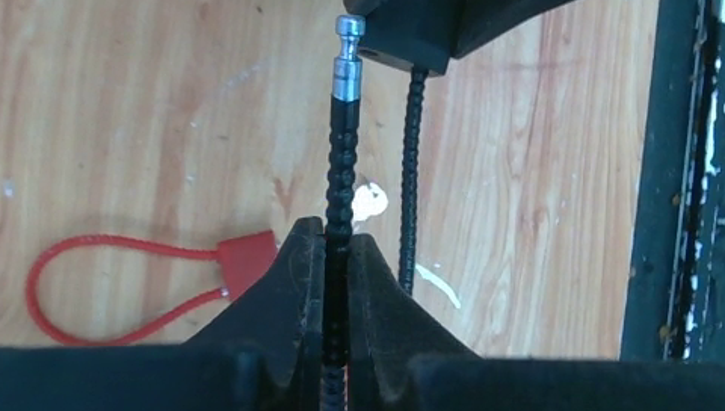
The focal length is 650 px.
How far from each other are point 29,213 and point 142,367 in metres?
0.36

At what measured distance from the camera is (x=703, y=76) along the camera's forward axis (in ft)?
1.28

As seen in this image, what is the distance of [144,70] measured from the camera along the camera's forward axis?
13.81 inches

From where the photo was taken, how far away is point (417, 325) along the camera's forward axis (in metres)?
0.09

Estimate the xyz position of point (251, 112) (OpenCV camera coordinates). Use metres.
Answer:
(-0.062, -0.052, 0.358)

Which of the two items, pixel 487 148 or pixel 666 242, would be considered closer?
pixel 487 148

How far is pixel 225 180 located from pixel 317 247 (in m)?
0.24

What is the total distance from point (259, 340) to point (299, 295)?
0.02 meters

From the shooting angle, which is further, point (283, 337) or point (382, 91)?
point (382, 91)

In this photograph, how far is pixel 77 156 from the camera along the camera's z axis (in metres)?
0.35

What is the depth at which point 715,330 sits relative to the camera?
39.3 cm

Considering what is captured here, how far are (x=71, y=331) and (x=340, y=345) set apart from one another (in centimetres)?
28.1

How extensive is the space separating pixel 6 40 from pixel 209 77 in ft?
0.37

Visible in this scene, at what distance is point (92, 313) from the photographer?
0.35 meters

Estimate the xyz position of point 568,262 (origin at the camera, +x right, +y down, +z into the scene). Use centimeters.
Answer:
(11.8, 3.2, 38.2)

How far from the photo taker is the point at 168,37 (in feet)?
1.15

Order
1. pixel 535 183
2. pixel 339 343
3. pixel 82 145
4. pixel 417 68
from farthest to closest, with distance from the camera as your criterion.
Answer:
1. pixel 535 183
2. pixel 82 145
3. pixel 417 68
4. pixel 339 343

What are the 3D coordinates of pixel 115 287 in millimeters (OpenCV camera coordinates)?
(-135, 45, 355)

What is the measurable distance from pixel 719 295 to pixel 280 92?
283 mm

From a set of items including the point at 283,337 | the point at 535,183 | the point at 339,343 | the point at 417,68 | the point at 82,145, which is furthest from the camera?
the point at 535,183

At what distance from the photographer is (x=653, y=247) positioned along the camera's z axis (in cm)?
39.8

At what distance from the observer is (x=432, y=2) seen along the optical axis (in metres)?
0.20

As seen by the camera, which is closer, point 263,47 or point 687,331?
point 263,47
